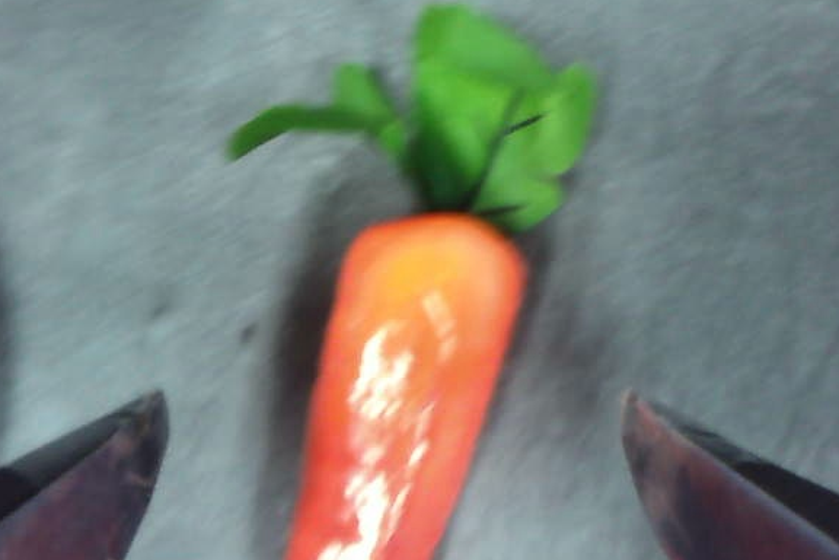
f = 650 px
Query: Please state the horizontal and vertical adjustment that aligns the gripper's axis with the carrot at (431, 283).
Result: right 0.7 centimeters and up 2.5 centimeters
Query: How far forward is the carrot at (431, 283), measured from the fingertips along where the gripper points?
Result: 0.6 centimeters
